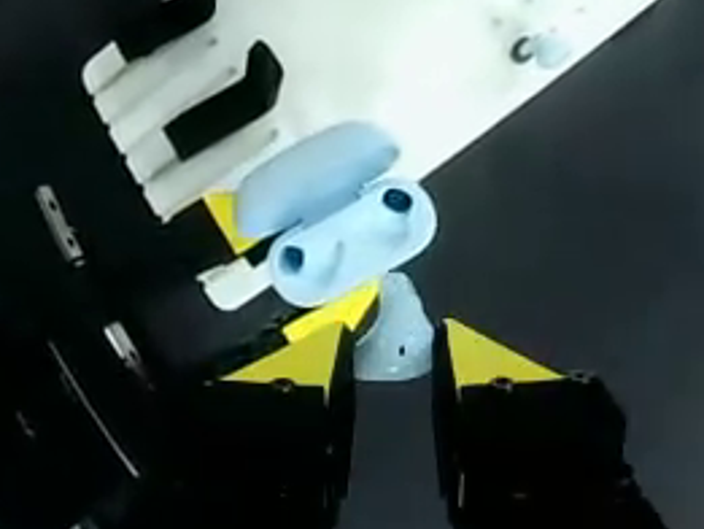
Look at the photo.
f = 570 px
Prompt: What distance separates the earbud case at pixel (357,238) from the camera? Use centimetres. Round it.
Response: 16 centimetres

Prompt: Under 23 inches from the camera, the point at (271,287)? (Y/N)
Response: Y

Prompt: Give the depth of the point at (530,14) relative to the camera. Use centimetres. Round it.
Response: 25 centimetres

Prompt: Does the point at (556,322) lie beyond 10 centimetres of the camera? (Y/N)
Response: Y

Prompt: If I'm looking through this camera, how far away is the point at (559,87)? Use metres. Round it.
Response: 0.26 metres

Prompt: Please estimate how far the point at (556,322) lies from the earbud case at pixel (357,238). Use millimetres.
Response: 158 millimetres

